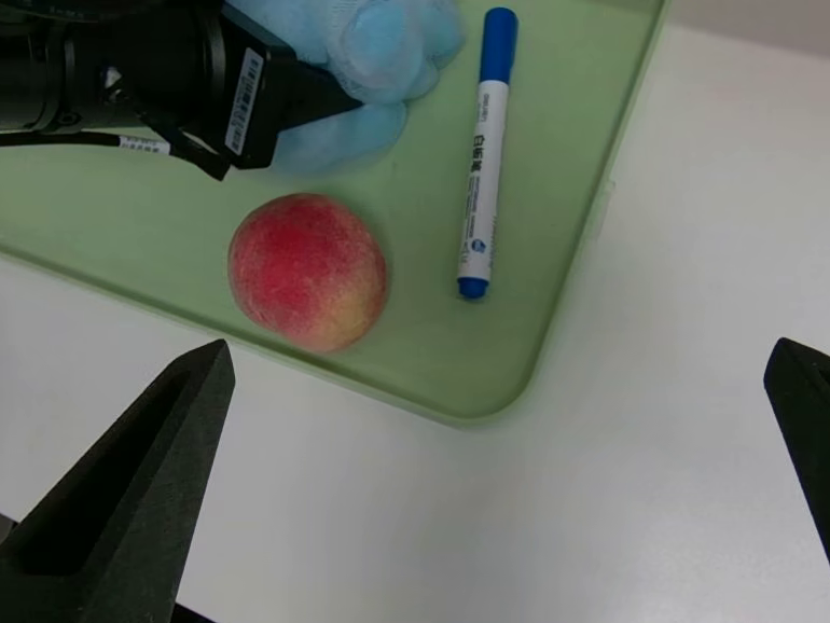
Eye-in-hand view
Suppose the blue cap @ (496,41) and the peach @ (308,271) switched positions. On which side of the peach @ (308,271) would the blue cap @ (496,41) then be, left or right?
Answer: Left.
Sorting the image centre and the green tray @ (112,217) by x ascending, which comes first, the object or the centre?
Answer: The object.
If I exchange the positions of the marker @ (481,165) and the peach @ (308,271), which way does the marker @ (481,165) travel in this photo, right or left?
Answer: Left.
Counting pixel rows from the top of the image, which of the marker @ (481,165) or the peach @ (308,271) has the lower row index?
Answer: The marker.
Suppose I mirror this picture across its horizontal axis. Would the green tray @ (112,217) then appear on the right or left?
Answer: Left.
